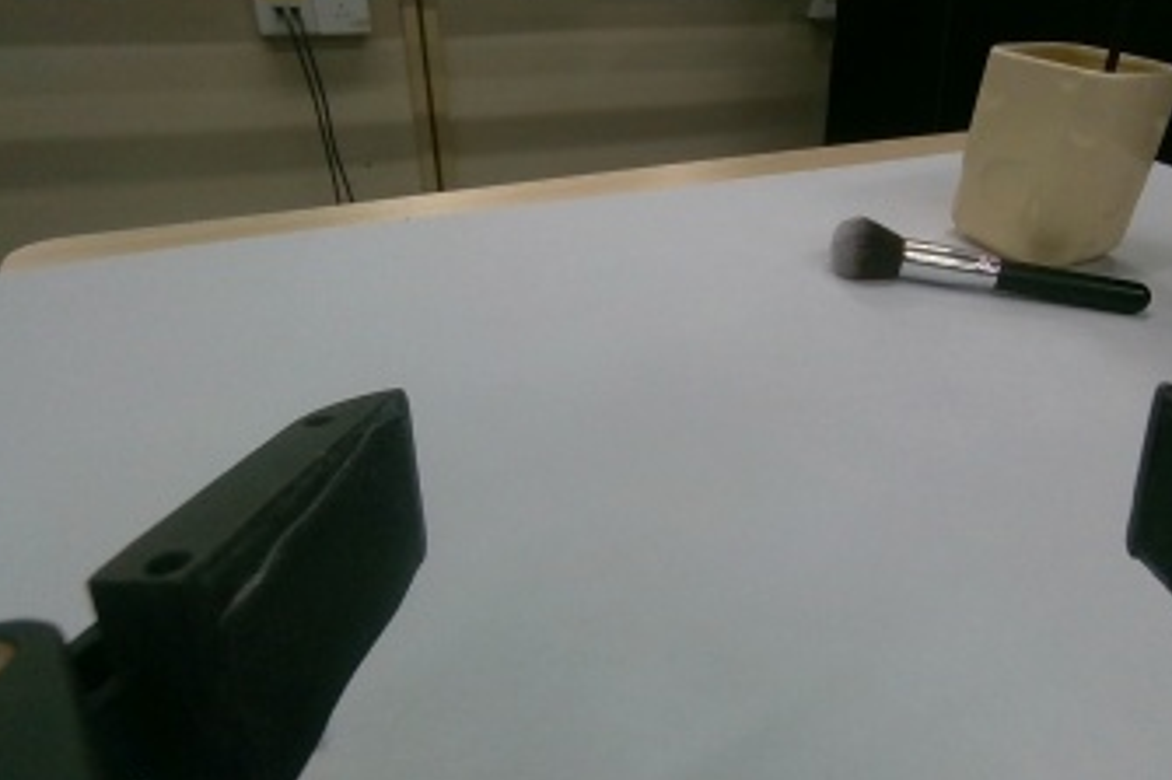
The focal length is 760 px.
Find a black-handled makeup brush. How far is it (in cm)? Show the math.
Pixel: (872, 253)
Endpoints: (835, 245), (1140, 284)
Size in pixels = sqrt((1140 - 835)^2 + (284 - 245)^2) = 307 px
Physical size: about 15.9 cm
Depth = focal length * physical size / size in pixels = 760 * 15.9 / 307 = 39.4 cm
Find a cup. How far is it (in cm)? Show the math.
Pixel: (1068, 117)
Endpoints: (972, 132), (1145, 175)
Size in pixels = sqrt((1145 - 972)^2 + (175 - 132)^2) = 178 px
Physical size: about 9.4 cm
Depth = focal length * physical size / size in pixels = 760 * 9.4 / 178 = 40.1 cm
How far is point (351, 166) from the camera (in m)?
1.416
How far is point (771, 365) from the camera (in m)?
0.329
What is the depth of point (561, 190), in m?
0.545
